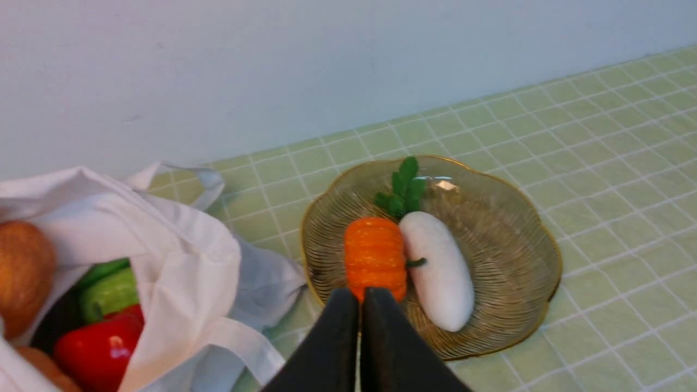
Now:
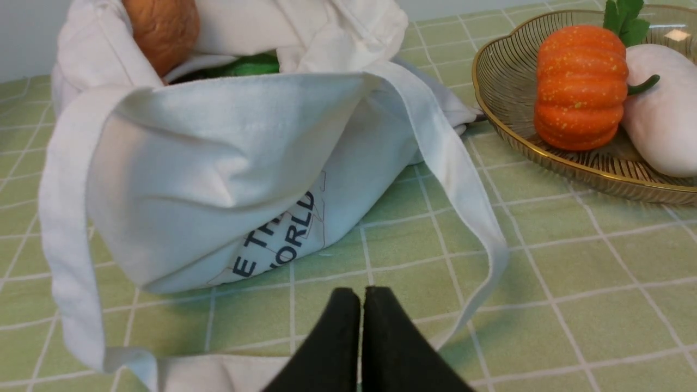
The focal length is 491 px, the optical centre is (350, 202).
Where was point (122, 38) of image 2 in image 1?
[0, 349]
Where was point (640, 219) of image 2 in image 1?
hidden
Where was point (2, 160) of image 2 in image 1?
out of view
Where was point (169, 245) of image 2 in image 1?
out of view
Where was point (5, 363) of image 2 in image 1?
out of view
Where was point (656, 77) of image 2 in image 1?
[424, 259]
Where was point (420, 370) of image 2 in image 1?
on the gripper
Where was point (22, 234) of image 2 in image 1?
out of view
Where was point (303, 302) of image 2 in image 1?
out of view
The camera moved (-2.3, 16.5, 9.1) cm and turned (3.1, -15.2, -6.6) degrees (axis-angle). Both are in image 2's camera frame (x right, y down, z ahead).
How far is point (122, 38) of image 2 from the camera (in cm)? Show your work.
Same point in image 1: (0, 349)
Lens distortion: small
Without the rotation = (0, 349) rotated by (-3.1, 15.2, 6.6) degrees = (152, 327)
Parallax in y = 327 - 38 = 289 px
Pixels from centre = 327 - 202 = 125 px
Depth = (focal length * move down - pixels from centre * move ahead) / parallax = (491 * 16.5 - 125 * 9.1) / 289 = (8101.5 - 1137.5) / 289 = 6964 / 289 = 24.1 cm
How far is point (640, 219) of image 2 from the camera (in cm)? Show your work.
Same point in image 1: hidden, so can't triangulate
Depth by eye: about 30.3 cm
